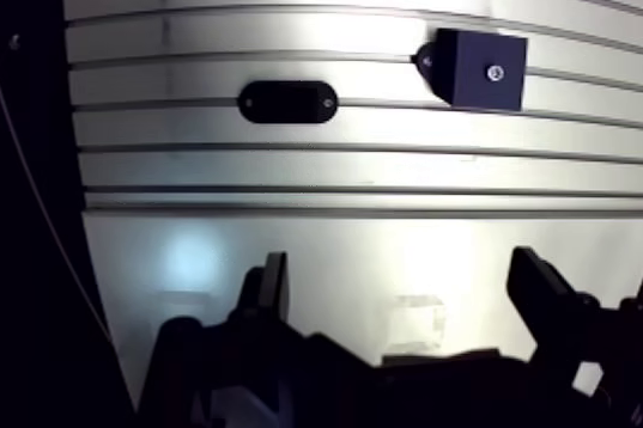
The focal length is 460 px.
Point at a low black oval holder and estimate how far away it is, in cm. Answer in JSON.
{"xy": [275, 102], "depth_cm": 45.9}
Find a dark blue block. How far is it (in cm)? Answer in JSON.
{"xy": [468, 53], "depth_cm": 39.5}
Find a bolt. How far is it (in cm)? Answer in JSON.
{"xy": [493, 71], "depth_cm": 39.9}
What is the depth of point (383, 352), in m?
0.608
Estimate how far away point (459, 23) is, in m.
0.449
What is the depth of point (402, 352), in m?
0.610
